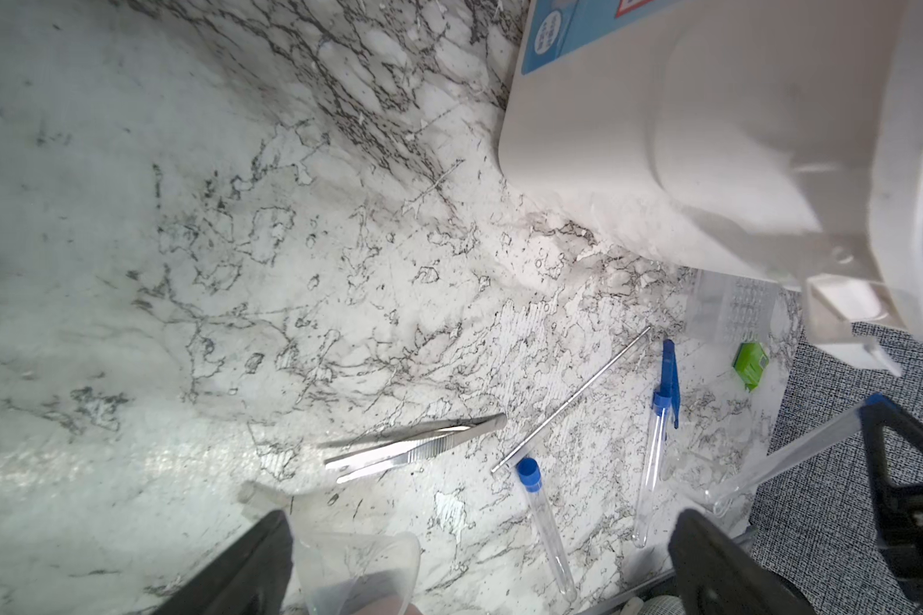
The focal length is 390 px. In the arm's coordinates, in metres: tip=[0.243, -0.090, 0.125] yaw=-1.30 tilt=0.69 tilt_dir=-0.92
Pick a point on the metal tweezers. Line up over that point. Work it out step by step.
Metal tweezers: pixel (399, 453)
Where the gripper would land: (322, 378)
Error right in the image ≈ 0.036 m
Error up in the image ≈ -0.049 m
Image right, in the arm's axes = (cos(yaw), sin(yaw)) = (cos(-1.30), sin(-1.30)) = (0.267, -0.964)
Image up, in the arm's axes = (-sin(yaw), cos(yaw)) = (0.964, 0.267)
Move = error right × image right + error up × image up = 0.036 × (0.267, -0.964) + (-0.049) × (0.964, 0.267) = (-0.038, -0.048) m
Goal = tip + move = (0.243, -0.090) + (-0.038, -0.048) = (0.205, -0.138) m
Distance to move = √((-0.038)² + (-0.048)²) = 0.061 m
Lined up before moving (within 0.02 m)? 0.061 ≥ 0.02, so no
